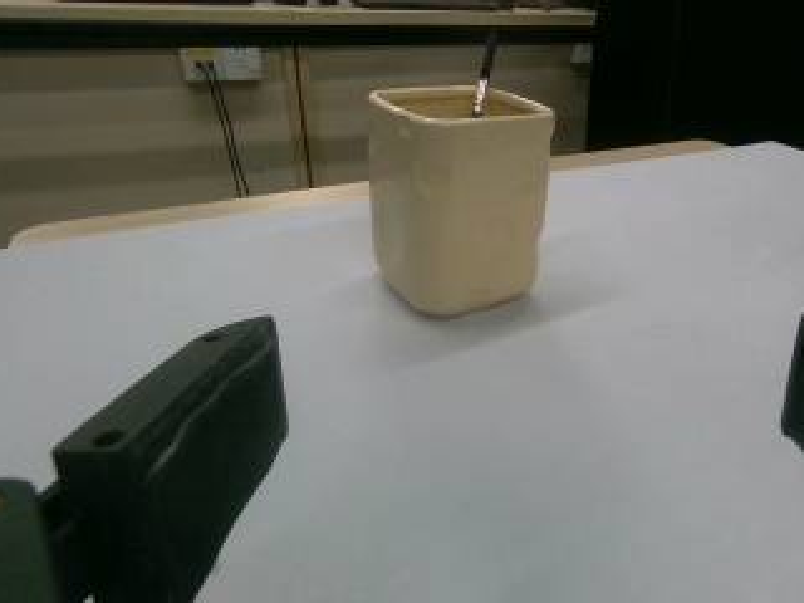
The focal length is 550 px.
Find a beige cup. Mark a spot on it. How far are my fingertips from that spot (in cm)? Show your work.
Where the fingertips would meet: pixel (527, 337), depth ≈ 11.4 cm
Beige cup: pixel (458, 167), depth ≈ 25.5 cm
Forward = object depth − fingertip depth = 25.5 − 11.4 = 14.1 cm
Right of the fingertips ≈ -2.0 cm
Down from the fingertips ≈ -7.1 cm
Total distance = √(forward² + right² + down²) = √(14.1² + (-2.0)² + (-7.1)²) = 15.9 cm
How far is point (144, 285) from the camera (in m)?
0.321
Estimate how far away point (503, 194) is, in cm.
27.6
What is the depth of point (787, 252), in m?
0.408
